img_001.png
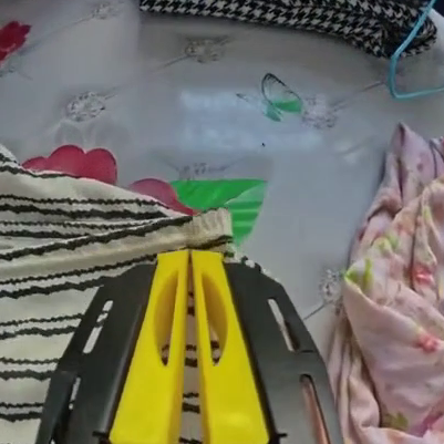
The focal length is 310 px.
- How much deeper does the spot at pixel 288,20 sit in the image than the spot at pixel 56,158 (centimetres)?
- 5.8 cm
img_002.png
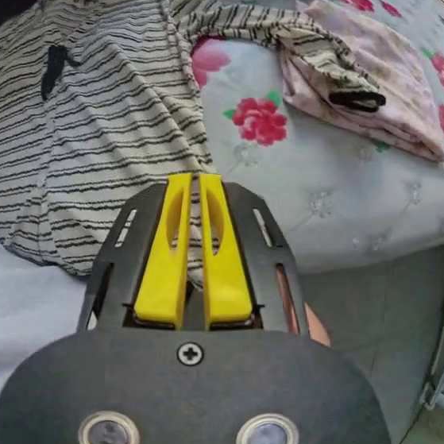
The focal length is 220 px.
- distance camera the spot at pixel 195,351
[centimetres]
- 5.2 cm
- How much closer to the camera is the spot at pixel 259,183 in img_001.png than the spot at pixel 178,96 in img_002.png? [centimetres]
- 7.4 cm
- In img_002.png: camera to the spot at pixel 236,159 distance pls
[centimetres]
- 31.2 cm
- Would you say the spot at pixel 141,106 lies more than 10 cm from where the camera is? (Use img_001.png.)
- yep
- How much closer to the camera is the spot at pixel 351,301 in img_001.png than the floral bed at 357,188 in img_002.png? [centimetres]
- 13.2 cm
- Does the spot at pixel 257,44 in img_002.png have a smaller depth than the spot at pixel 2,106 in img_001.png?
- nope
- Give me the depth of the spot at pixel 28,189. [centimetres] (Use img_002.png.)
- 28.7 cm
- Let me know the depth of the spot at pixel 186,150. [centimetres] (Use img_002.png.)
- 29.8 cm
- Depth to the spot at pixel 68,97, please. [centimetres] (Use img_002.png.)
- 29.9 cm
